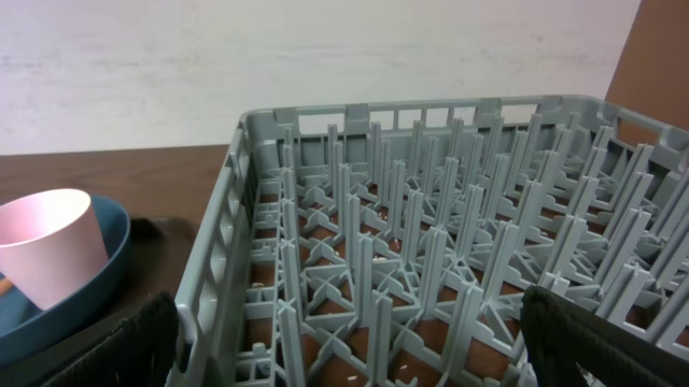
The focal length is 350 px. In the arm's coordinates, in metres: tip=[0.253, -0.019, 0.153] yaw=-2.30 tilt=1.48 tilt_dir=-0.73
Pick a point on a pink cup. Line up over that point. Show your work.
Pink cup: pixel (54, 254)
Where the gripper would land: below the picture
Offset right in the picture ≈ -0.214 m
Offset up in the picture ≈ 0.131 m
Picture right, in the arm's axes = (cos(yaw), sin(yaw)) = (cos(-2.30), sin(-2.30)) = (-0.666, -0.746)
Picture up, in the arm's axes = (-sin(yaw), cos(yaw)) = (0.746, -0.666)
Move = offset right · picture right + offset up · picture up = -0.214 · (-0.666, -0.746) + 0.131 · (0.746, -0.666) = (0.240, 0.072) m
Goal = tip + move = (0.253, -0.019) + (0.240, 0.072) = (0.493, 0.053) m
Length of the move = √(0.240² + 0.072²) = 0.251 m
Lined up to begin with (within 0.02 m)? 0.251 ≥ 0.02, so no
